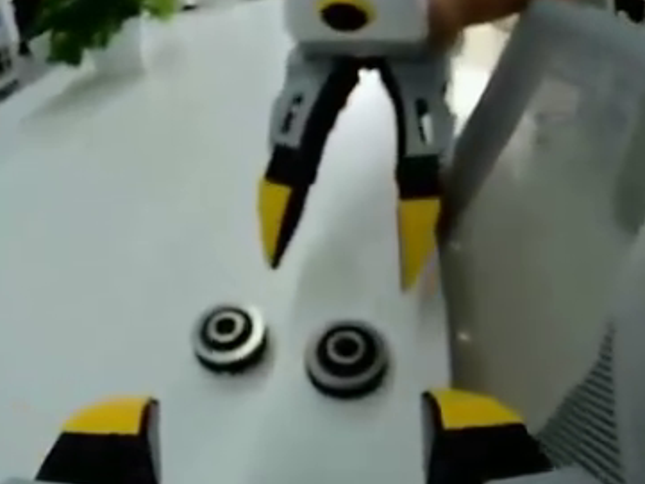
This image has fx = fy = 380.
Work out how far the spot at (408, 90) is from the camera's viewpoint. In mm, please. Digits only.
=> 192
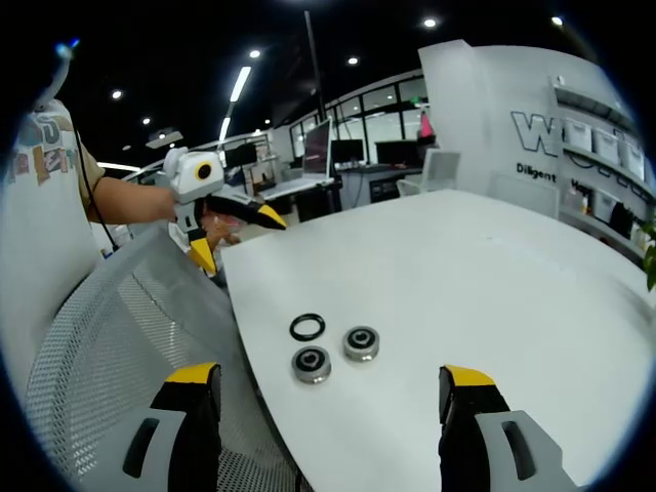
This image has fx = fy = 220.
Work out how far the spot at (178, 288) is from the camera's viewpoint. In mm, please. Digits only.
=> 254
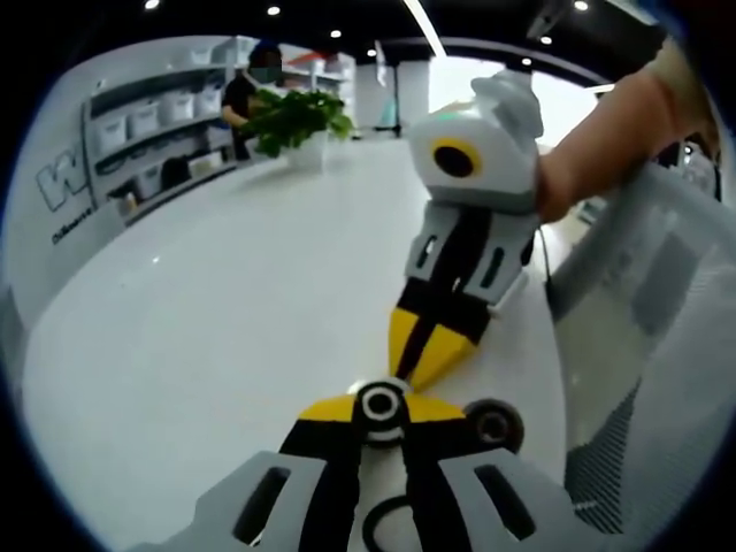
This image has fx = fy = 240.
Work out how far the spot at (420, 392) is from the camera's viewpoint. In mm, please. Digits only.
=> 144
